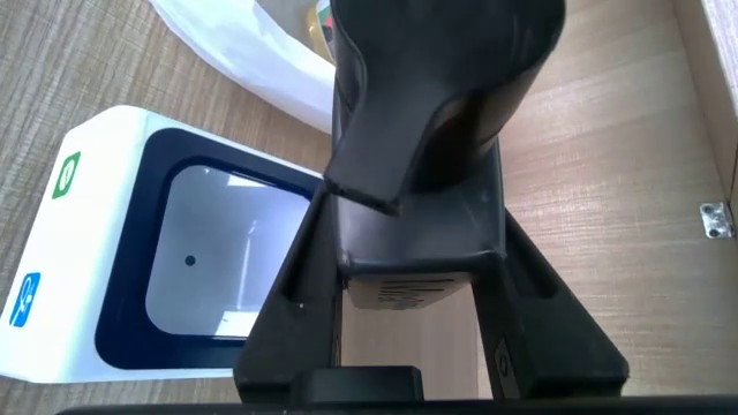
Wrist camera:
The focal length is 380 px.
Of the bag at column 247, row 52 and the scanner at column 173, row 265, the camera is farther from the bag.
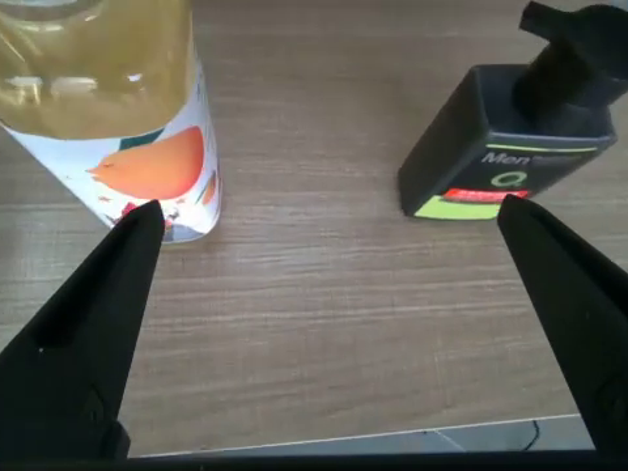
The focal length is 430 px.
Of the drink bottle at column 88, row 105 and the black pump bottle at column 533, row 131, the camera is farther from the black pump bottle.
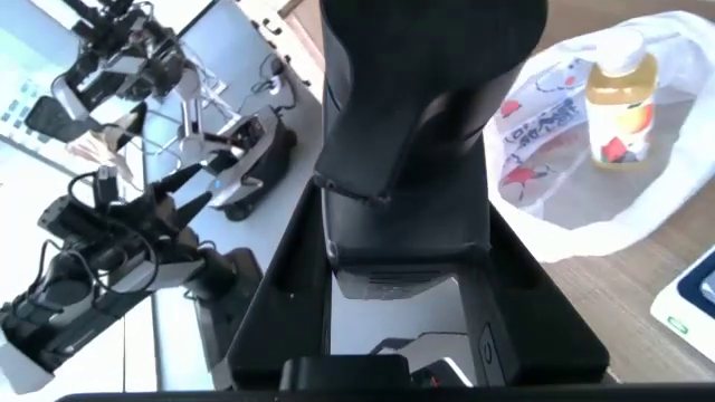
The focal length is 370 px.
Of the bottle at column 623, row 103 and the surface at column 72, row 101, the camera is farther from the surface at column 72, row 101.
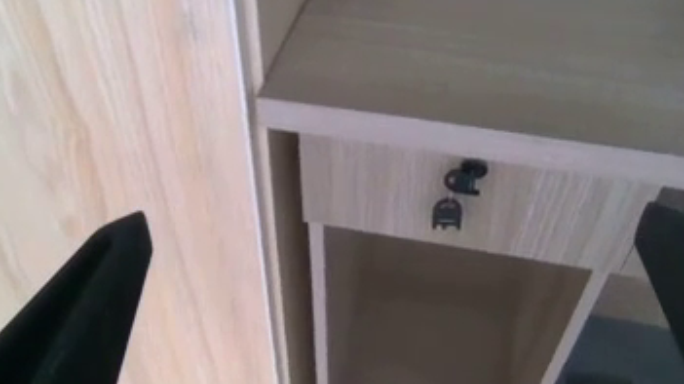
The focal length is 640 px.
Of the surface at column 476, row 371 and the surface at column 63, row 100, the camera is farther from the surface at column 476, row 371.
